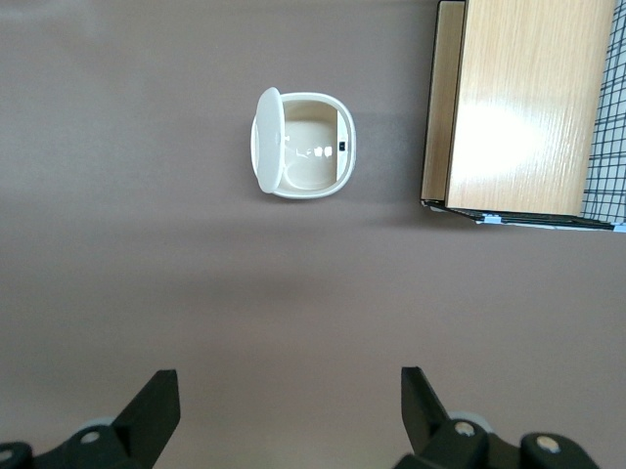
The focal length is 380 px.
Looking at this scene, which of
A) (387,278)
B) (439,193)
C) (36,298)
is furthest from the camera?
(36,298)

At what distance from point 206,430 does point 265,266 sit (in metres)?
0.336

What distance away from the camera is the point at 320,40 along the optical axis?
0.577m

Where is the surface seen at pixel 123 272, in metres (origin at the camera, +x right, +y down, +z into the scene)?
(-0.339, 0.065, 0.656)

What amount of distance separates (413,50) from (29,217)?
70.0 cm

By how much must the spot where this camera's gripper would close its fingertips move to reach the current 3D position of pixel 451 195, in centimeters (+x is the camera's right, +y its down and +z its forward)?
(16.8, -10.0, 28.8)

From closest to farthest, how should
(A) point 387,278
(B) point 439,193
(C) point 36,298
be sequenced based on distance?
(B) point 439,193 < (A) point 387,278 < (C) point 36,298

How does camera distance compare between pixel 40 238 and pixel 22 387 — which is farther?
pixel 22 387

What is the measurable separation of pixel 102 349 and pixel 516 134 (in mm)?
744

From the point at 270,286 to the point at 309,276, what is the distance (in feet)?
0.229

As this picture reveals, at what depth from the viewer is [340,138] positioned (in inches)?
18.58

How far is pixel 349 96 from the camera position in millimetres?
587

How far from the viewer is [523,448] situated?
0.301ft

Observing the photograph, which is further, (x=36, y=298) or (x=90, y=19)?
(x=36, y=298)

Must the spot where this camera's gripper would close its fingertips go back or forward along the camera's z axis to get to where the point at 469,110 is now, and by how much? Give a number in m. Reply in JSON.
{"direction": "forward", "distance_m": 0.272}

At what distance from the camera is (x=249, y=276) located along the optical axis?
642 millimetres

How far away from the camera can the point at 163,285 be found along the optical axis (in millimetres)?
655

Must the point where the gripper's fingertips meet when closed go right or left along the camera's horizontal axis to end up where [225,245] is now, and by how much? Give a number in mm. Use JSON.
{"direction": "left", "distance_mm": 145}

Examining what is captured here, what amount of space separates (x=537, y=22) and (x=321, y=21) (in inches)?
11.90

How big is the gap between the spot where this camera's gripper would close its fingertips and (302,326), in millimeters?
507

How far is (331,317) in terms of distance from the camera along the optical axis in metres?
0.644

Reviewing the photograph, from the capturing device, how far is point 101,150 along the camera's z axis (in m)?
0.626

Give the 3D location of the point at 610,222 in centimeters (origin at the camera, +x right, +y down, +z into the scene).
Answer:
(28.5, -1.3, 36.2)

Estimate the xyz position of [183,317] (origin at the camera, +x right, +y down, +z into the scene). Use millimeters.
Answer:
(-236, 144, 662)

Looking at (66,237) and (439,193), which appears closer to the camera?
(439,193)

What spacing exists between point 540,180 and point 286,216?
365mm

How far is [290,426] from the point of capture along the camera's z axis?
681 millimetres
